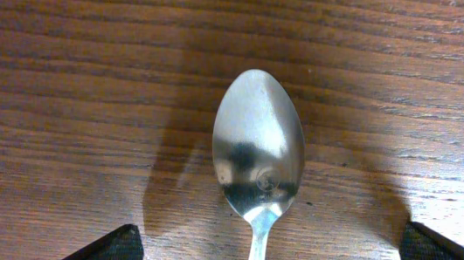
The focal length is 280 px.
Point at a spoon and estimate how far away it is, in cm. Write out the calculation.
Location: (258, 134)
Opposite edges: (219, 182), (299, 182)
Apparent size = 299 − 219 = 80 px
True size ≈ 2.3 cm
Distance = focal length × true size / apparent size = 280 × 2.3 / 80 = 8.1 cm
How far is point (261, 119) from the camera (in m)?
0.08
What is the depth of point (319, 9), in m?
0.08
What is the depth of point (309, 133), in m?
0.09
